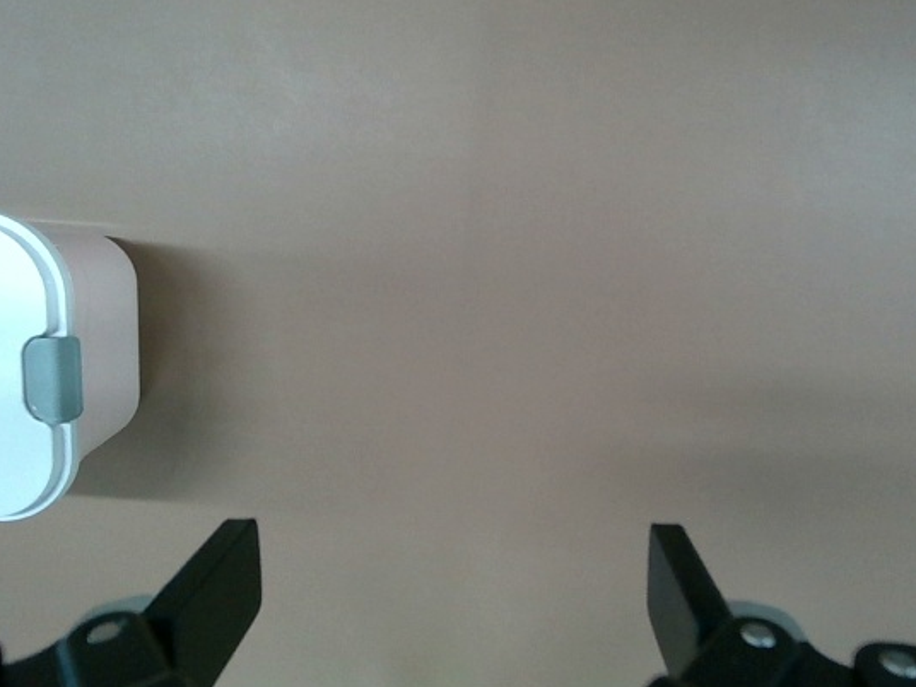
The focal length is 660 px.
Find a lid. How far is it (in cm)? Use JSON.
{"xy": [16, 347], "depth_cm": 48.0}
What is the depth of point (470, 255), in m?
0.611
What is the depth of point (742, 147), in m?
0.592
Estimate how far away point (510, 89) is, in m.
0.591
